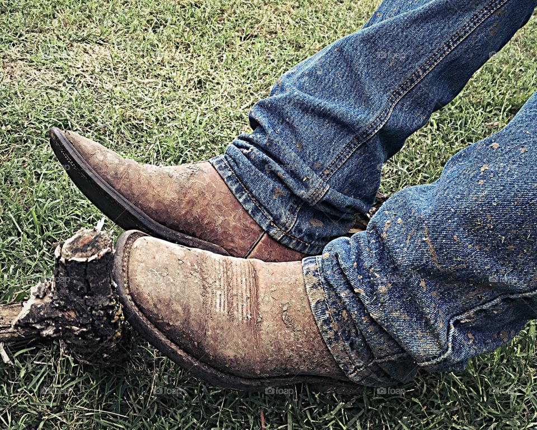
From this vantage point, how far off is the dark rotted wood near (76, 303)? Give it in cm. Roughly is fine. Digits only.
71

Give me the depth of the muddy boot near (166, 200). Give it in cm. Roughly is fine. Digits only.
81

